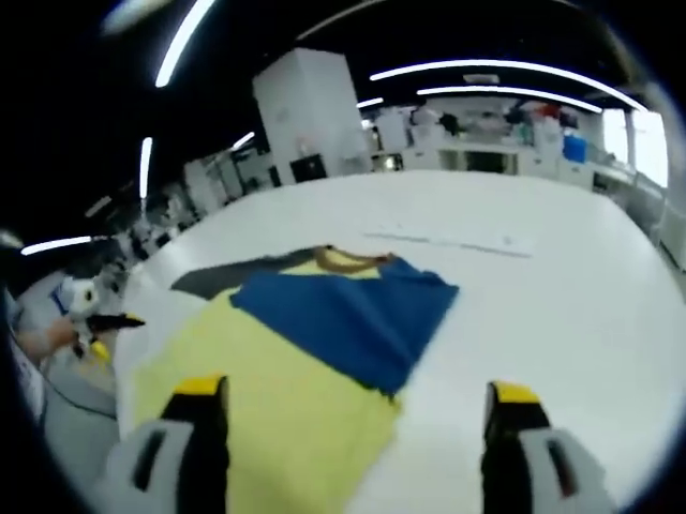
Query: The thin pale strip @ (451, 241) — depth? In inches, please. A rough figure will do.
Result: roughly 13 in
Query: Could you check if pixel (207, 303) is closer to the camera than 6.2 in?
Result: no
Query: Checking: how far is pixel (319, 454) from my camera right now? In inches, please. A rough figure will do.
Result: roughly 5 in
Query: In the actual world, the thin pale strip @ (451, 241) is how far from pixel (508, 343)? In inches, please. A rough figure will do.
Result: roughly 8 in
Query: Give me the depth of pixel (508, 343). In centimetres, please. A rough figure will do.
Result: roughly 17 cm
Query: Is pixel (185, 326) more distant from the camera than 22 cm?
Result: yes
